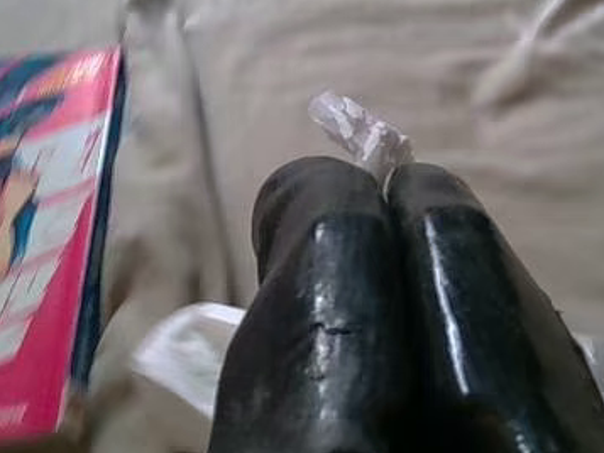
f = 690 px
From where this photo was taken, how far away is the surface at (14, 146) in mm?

322

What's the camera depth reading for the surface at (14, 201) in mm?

298

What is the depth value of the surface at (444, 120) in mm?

346

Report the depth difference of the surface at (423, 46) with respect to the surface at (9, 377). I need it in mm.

146

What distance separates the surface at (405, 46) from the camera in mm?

388

